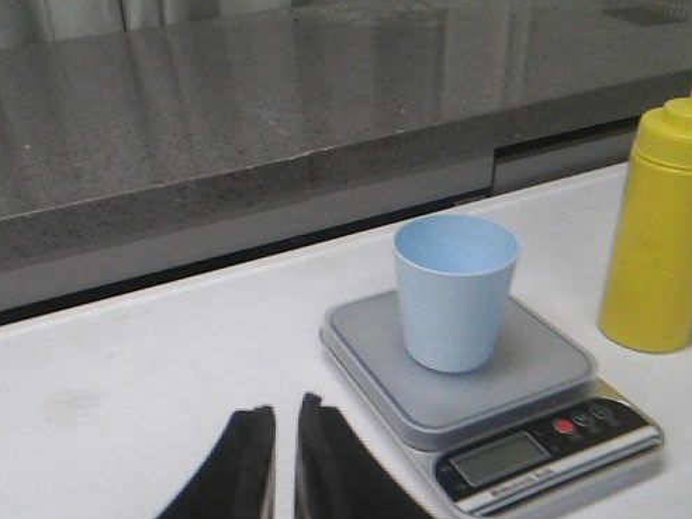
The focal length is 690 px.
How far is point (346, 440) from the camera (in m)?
0.104
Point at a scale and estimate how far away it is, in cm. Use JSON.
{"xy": [522, 433], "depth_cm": 41.9}
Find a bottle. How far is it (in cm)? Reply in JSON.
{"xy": [678, 176], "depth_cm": 43.9}
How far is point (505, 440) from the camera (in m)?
0.416
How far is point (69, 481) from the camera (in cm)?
44.0
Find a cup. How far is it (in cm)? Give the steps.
Pixel: (456, 260)
Endpoints: (456, 214), (456, 372)
Apparent span = 372 - 214 = 158 px
Physical span ~ 10.2 cm
Distance = focal length * physical span / apparent span = 690 * 10.2 / 158 = 44.5 cm
